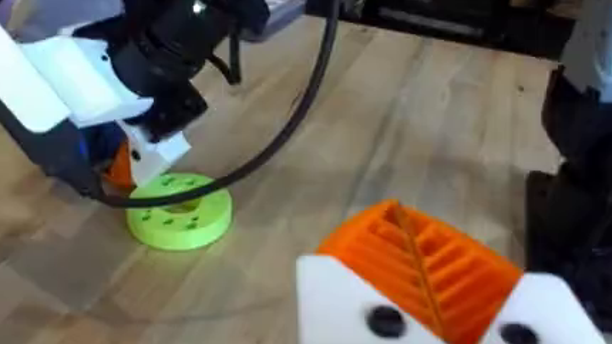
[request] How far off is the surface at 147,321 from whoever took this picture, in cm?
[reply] 34.8 cm
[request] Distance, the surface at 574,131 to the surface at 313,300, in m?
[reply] 0.338 m
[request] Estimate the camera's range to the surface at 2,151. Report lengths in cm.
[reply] 50.3 cm
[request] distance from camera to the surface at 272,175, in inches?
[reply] 20.4 in
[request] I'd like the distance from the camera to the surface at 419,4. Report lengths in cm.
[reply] 180.3 cm
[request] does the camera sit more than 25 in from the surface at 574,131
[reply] No
